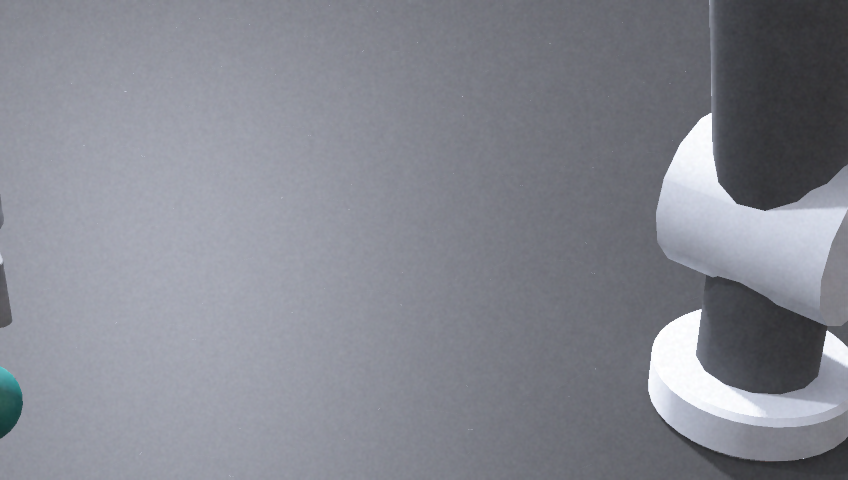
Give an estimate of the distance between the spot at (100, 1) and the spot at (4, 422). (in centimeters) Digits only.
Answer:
101.5
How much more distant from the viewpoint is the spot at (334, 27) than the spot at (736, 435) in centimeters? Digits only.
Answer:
68.9
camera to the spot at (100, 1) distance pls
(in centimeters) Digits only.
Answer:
157.3
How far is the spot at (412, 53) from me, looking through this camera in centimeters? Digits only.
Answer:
142.6
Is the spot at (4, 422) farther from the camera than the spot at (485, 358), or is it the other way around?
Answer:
spot at (485, 358)
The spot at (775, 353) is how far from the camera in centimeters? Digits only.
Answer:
80.6
